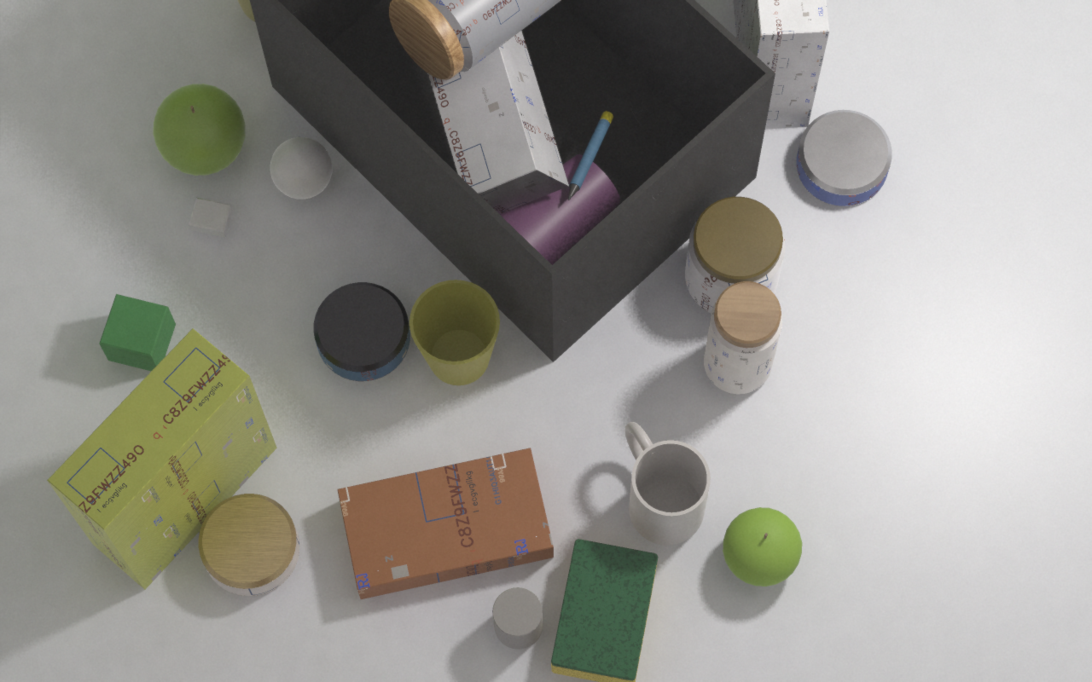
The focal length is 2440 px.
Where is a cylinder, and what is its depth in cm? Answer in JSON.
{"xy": [518, 618], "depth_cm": 206.2}
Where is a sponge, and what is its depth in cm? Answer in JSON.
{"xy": [604, 612], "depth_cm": 207.7}
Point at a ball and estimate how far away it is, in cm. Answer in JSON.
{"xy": [301, 168], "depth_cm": 219.9}
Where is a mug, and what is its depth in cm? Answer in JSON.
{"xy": [666, 488], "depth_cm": 214.9}
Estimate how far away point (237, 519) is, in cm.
211.0
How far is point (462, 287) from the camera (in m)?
2.127
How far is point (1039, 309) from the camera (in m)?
2.206
